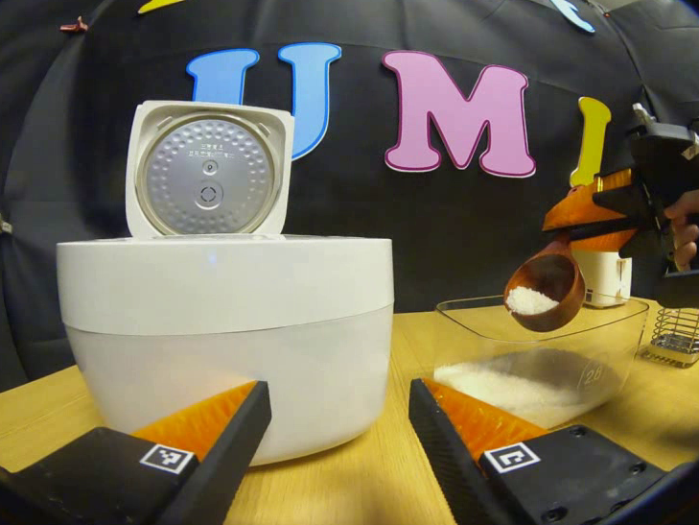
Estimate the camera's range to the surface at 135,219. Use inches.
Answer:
12.5 inches
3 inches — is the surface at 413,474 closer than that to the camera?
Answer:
no
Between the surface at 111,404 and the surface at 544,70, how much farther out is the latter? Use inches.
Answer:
15.2 inches
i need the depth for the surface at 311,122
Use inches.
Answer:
20.4 inches
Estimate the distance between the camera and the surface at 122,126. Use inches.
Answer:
18.3 inches
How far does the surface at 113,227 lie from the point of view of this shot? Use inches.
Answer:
20.8 inches
